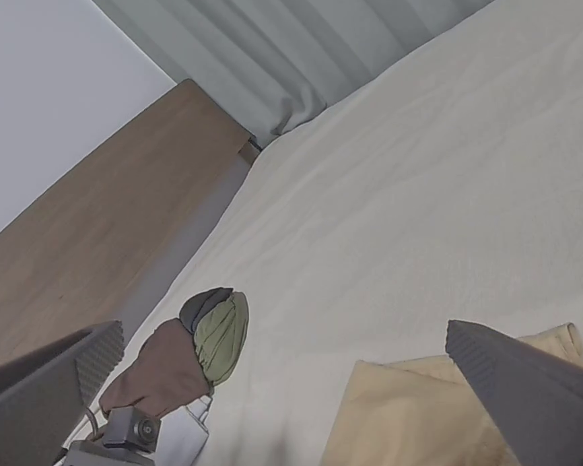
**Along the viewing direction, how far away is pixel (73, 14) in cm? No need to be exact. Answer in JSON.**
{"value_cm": 114}

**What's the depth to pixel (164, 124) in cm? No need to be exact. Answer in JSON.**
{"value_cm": 126}

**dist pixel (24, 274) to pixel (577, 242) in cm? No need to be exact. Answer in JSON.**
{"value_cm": 116}

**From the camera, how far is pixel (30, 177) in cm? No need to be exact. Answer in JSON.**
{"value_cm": 95}

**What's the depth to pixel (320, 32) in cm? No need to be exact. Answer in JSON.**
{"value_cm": 108}

